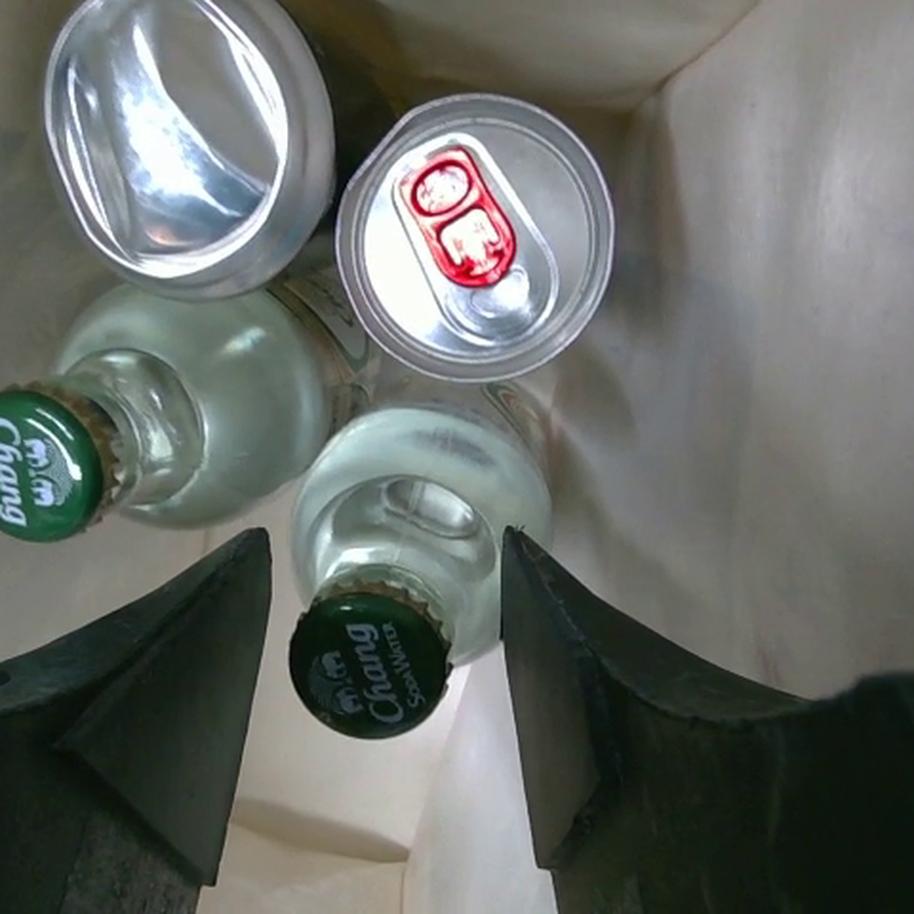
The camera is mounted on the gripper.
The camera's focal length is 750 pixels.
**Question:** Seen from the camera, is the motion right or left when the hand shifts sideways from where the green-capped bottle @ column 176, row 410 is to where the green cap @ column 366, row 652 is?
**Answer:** right

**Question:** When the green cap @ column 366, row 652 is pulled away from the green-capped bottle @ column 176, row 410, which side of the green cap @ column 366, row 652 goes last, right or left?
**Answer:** left

